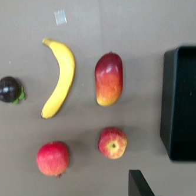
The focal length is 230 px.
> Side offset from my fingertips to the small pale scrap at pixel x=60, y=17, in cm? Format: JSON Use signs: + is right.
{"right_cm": -3.0}
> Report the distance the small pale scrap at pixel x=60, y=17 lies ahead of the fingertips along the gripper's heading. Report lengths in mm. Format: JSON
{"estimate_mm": 385}
